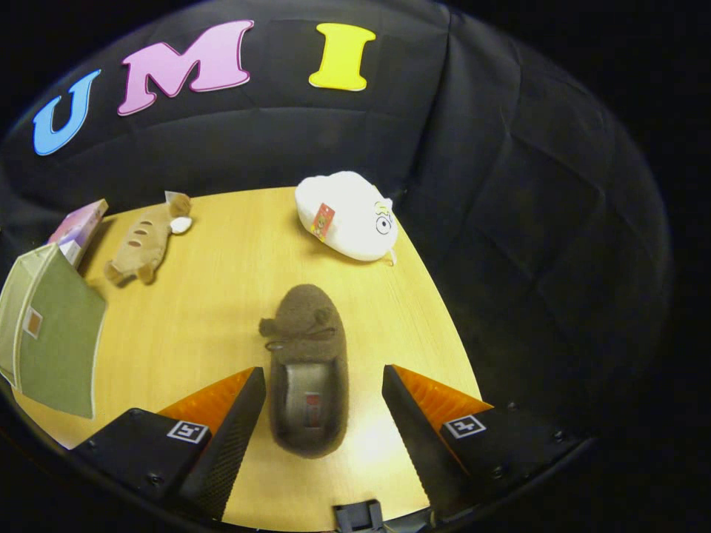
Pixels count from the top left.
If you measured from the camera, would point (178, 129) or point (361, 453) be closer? Point (361, 453)
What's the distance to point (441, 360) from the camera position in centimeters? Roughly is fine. 30 centimeters
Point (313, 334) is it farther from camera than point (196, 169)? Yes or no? No
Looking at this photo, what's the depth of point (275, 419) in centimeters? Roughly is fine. 17 centimeters
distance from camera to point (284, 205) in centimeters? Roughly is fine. 52 centimeters
